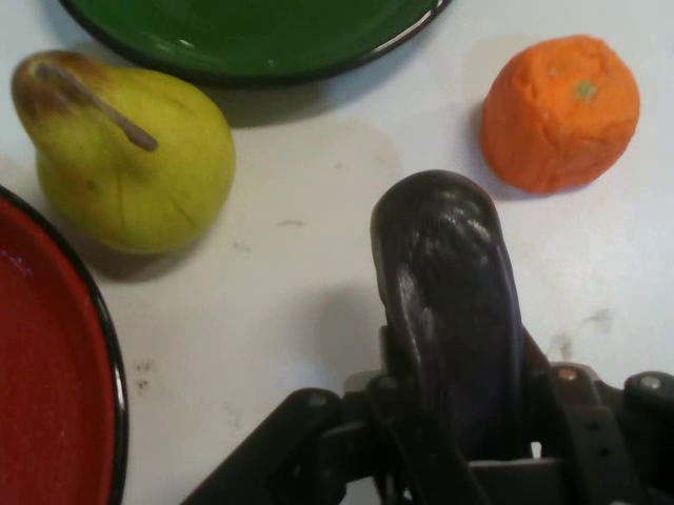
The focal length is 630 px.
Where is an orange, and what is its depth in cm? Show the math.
Location: (561, 114)
Edge pixels: (506, 64), (610, 168)
Size in pixels = sqrt((610 - 506)**2 + (168 - 64)**2) = 147 px
True size ~ 6.2 cm
Depth = focal length * true size / size in pixels = 630 * 6.2 / 147 = 26.6 cm
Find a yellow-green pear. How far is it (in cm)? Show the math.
Location: (131, 157)
Edge pixels: (27, 134), (232, 184)
Size in pixels = sqrt((232 - 27)**2 + (184 - 134)**2) = 211 px
True size ~ 7.6 cm
Depth = focal length * true size / size in pixels = 630 * 7.6 / 211 = 22.7 cm
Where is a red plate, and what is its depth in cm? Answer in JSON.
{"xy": [52, 368], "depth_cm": 26.6}
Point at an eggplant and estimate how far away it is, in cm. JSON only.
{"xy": [452, 304], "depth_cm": 15.9}
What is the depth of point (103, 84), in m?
0.215
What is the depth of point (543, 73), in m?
0.254
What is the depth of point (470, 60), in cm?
30.9
